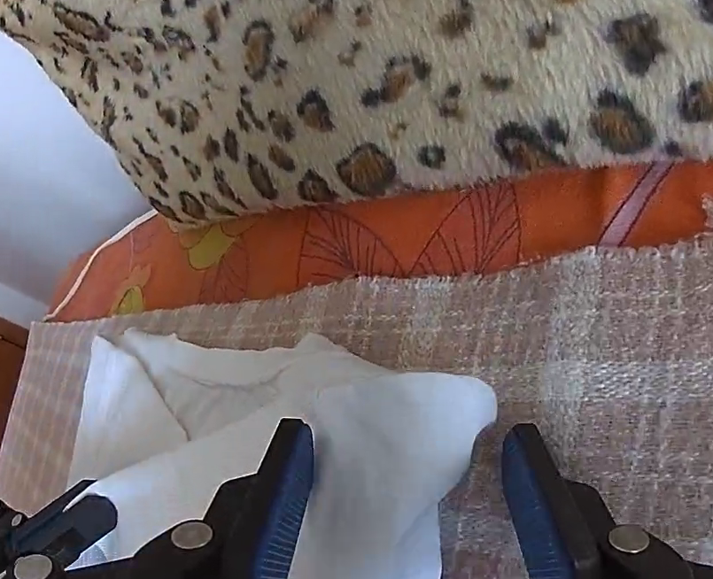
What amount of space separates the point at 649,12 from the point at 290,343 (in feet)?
0.50

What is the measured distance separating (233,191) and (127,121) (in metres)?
0.07

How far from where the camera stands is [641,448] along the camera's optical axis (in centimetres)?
10.1

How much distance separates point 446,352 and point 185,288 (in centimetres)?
18.4

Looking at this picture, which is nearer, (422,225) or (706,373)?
(706,373)

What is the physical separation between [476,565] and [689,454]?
2.16 inches

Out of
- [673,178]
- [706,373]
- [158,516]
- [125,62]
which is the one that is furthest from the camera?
[125,62]

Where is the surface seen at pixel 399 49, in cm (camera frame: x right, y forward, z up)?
(1.1, 14.5, 6.8)

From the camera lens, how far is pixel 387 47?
0.15 metres

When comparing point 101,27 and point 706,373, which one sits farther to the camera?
point 101,27

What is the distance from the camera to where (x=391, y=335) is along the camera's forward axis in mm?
165

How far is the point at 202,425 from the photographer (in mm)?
210

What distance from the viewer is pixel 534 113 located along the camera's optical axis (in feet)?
0.43

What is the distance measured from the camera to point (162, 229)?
35.7cm

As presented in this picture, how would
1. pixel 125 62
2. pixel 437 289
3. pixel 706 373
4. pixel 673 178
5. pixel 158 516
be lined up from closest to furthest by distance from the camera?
pixel 706 373 < pixel 673 178 < pixel 437 289 < pixel 158 516 < pixel 125 62

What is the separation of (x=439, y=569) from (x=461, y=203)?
0.11m

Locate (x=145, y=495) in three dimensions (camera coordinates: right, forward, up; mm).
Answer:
(-82, 190, -78)

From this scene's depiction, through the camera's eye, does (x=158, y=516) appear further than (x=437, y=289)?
Yes

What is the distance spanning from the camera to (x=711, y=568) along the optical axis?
0.209ft

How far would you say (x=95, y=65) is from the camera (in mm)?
237

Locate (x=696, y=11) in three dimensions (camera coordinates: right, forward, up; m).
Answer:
(0.071, 0.090, 0.060)

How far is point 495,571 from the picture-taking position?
0.11 m

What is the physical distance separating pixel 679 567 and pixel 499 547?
0.06 m
